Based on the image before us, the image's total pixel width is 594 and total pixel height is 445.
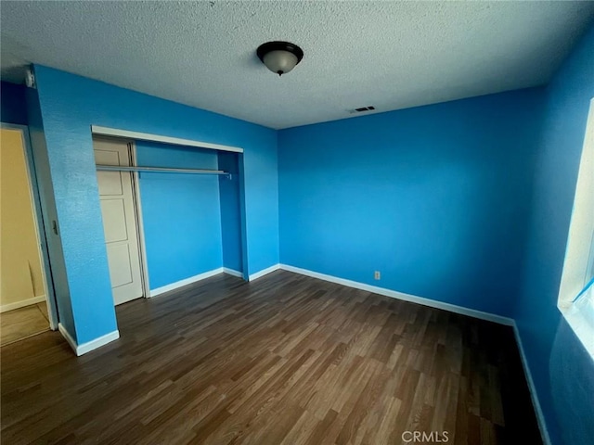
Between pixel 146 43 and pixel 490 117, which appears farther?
pixel 490 117

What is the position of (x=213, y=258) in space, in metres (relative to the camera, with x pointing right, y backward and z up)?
(-1.43, -4.11, -0.62)

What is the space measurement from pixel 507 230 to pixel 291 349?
2.49 m

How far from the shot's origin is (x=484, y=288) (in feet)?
8.67

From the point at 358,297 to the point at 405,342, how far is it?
3.28ft

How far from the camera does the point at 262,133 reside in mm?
3805

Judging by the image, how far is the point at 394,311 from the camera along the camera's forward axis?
2.90 meters

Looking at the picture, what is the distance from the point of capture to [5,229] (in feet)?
9.78

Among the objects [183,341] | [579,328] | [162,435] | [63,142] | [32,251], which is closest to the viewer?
[579,328]

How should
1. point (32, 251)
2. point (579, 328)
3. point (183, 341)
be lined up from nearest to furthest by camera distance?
point (579, 328)
point (183, 341)
point (32, 251)

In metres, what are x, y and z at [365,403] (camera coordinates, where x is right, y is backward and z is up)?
(0.48, -1.69, -1.29)

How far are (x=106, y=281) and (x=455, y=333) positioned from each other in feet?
11.6

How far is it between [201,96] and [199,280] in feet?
8.93

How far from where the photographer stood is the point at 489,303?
2635 mm

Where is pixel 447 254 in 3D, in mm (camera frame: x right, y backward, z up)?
(1778, -2809, -377)

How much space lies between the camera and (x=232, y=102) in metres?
2.66

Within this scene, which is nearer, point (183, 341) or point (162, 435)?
point (162, 435)

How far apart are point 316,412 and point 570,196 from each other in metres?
2.10

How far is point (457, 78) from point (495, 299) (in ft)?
7.53

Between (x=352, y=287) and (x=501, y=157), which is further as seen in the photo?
(x=352, y=287)

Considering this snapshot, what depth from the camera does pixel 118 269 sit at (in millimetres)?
3047

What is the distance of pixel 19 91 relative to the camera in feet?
7.10

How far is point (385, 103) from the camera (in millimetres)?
2705
